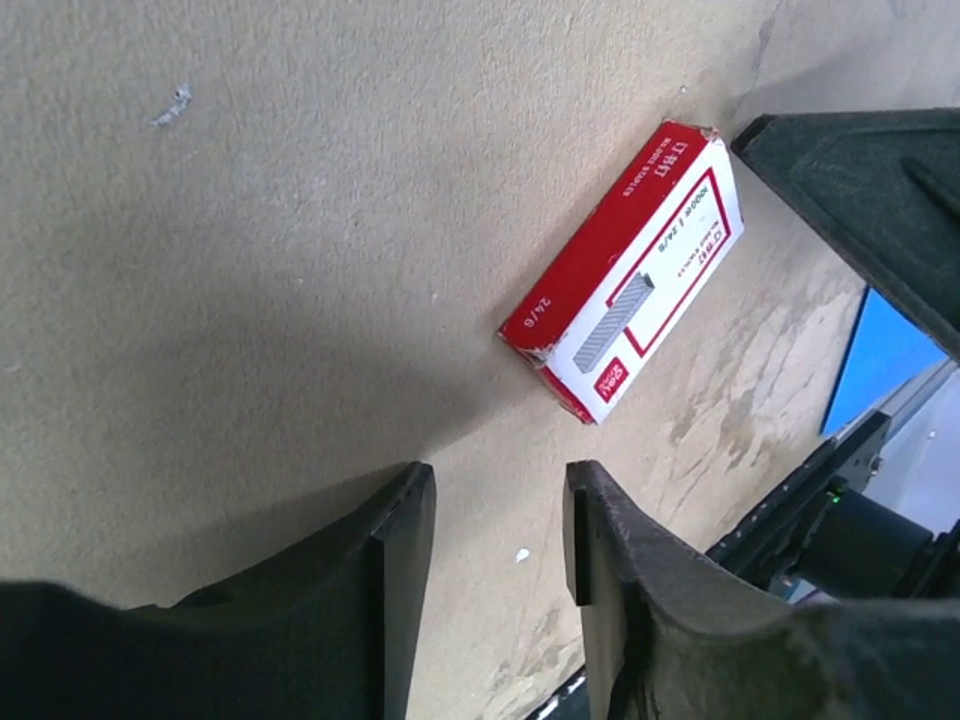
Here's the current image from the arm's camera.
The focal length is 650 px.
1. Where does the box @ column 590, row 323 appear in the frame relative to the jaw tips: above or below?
above
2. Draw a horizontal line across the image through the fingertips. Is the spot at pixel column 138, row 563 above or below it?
below
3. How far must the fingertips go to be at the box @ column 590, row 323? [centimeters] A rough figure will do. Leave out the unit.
4
